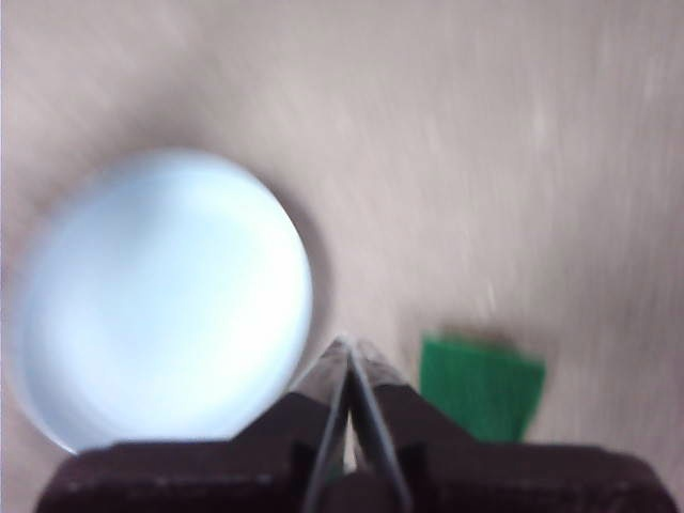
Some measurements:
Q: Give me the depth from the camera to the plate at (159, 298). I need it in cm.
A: about 33.4 cm
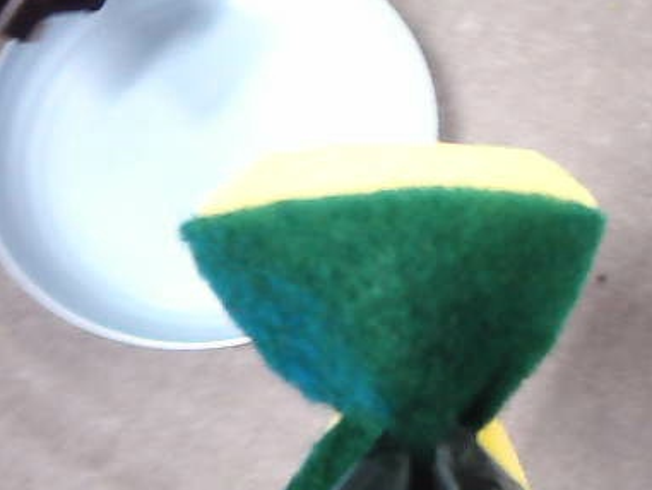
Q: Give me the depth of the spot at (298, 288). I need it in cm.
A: about 12.6 cm
